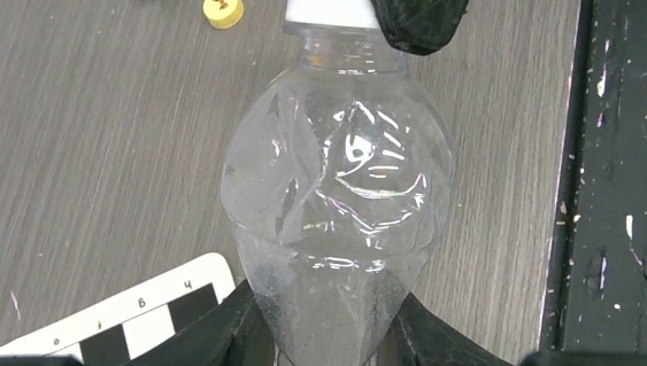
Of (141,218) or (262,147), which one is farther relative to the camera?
(141,218)

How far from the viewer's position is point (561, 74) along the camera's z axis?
0.329m

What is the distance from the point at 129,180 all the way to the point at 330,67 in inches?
12.51

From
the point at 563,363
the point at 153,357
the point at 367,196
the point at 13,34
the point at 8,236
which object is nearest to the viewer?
the point at 563,363

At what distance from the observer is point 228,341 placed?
0.088 metres

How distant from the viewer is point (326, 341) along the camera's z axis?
10.5 cm

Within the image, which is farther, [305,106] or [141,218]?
[141,218]

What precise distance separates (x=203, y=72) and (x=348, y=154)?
32.2 centimetres

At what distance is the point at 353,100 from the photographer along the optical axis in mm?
105

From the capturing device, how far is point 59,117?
0.421 metres

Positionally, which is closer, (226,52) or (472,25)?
(472,25)

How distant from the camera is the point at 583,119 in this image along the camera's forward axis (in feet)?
1.042

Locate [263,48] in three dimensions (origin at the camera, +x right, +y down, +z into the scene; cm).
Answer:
(-4.6, -10.3, 39.2)

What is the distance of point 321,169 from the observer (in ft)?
0.337

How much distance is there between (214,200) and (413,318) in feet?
0.923

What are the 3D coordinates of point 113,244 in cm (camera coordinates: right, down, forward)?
(-15.8, 4.7, 37.2)

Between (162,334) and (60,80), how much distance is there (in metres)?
0.242

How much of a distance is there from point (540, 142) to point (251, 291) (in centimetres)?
26.1

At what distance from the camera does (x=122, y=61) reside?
16.64 inches

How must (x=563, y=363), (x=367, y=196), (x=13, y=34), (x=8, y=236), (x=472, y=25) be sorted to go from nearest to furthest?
(x=563, y=363), (x=367, y=196), (x=472, y=25), (x=8, y=236), (x=13, y=34)

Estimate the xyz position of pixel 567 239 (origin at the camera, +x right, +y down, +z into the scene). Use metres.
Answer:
(0.149, 0.034, 0.298)

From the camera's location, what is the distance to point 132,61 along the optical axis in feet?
1.377

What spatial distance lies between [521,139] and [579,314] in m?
0.115
